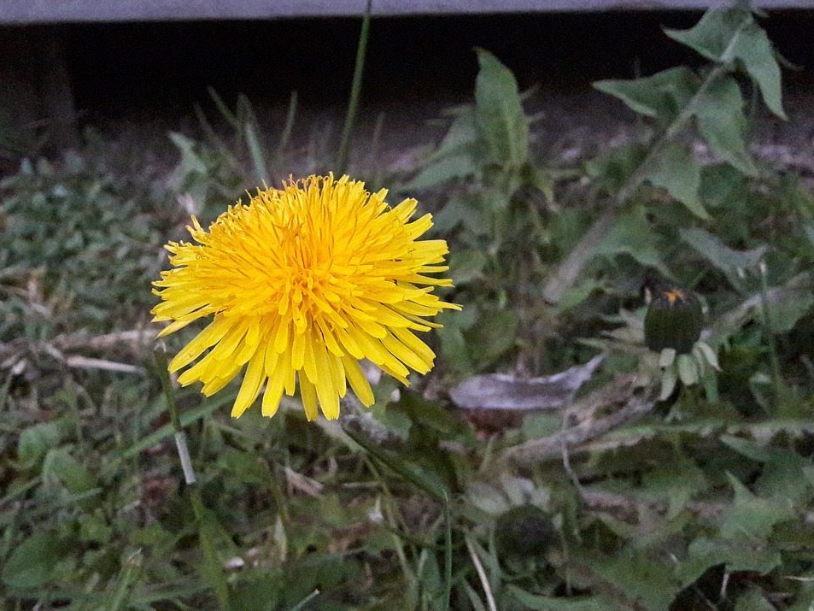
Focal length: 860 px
- Could you tell me the width of the yellow dandelion flower near x=305, y=295? Use centimeters.
- around 4 cm
